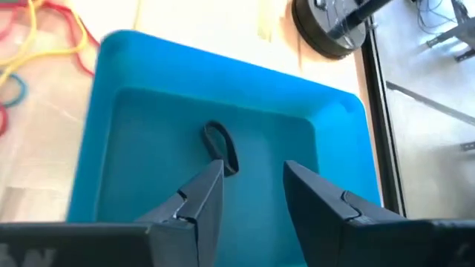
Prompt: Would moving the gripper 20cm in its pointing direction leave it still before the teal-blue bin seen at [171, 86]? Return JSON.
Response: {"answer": false}

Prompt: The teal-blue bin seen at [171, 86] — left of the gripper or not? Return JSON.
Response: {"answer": true}

